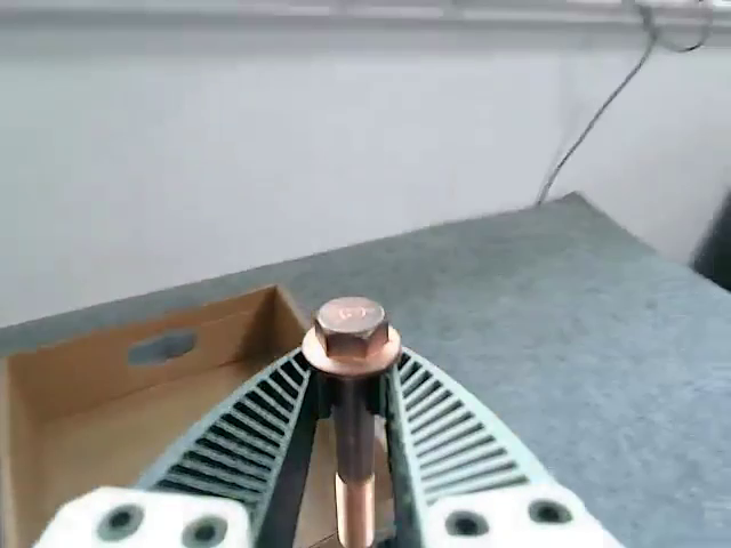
**What's the depth of the spot at (351, 247) in this frame, in cm? Tell me briefly.**
Roughly 58.4 cm from the viewpoint.

**Roughly how far is the spot at (246, 312) from the spot at (468, 275) in the actual scene, in cm? Tell me briefly.**
I get 26.9 cm.

**Is a copper bolt visible?**
Yes

